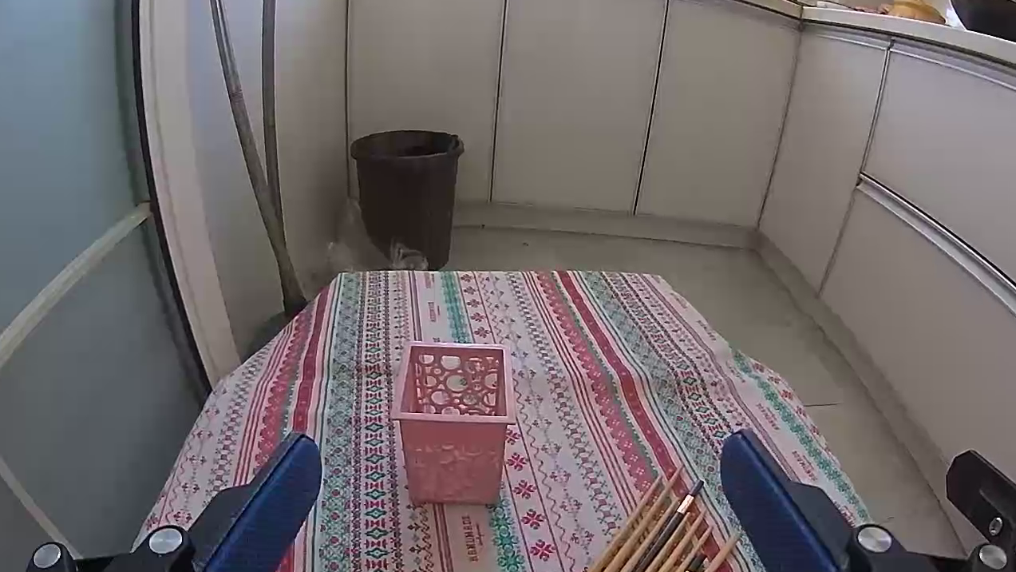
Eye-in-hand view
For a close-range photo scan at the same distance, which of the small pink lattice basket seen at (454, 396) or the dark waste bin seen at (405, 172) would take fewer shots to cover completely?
the small pink lattice basket

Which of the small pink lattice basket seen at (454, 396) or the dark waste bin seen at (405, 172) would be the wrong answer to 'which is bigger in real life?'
the small pink lattice basket

